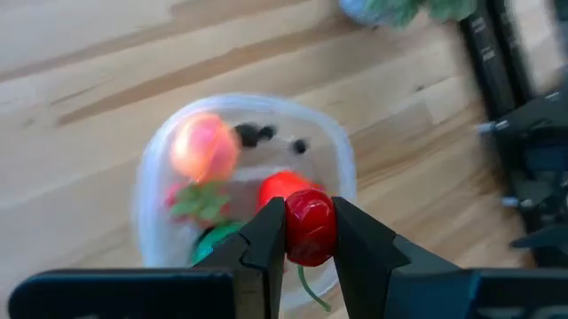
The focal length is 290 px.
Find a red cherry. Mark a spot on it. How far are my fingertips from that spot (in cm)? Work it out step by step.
Where the fingertips would meet: at (313, 212), depth ~ 11.0 cm
Red cherry: at (311, 212), depth ~ 9.3 cm
Forward = object depth - fingertip depth = 9.3 - 11.0 = -1.7 cm
Right of the fingertips ~ -0.2 cm
Down from the fingertips ~ -0.3 cm
Distance = sqrt(forward**2 + right**2 + down**2) = sqrt((-1.7)**2 + (-0.2)**2 + (-0.3)**2) = 1.7 cm
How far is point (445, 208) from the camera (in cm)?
34.5
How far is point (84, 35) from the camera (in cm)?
22.9
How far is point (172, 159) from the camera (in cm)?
22.2
